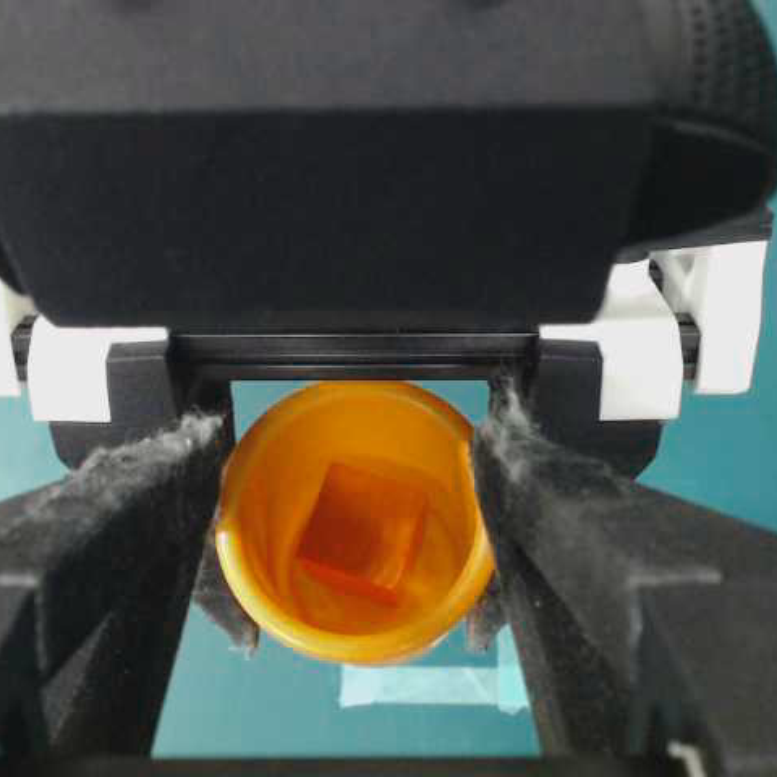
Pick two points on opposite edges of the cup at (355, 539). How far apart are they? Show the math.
Physical size ≈ 4.3 cm
Endpoints: (355, 382), (355, 664)
Size in the image = 664 - 382 = 282 px
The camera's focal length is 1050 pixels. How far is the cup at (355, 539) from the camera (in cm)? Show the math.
Distance from the camera = focal length * physical size / size in the image = 1050 * 4.3 / 282 = 16.0 cm
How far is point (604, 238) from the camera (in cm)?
8.7
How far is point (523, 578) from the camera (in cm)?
13.1
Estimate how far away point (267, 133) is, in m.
0.077
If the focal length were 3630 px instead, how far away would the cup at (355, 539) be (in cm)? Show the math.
Distance from the camera = focal length * physical size / size in the image = 3630 * 4.3 / 282 = 55.4 cm
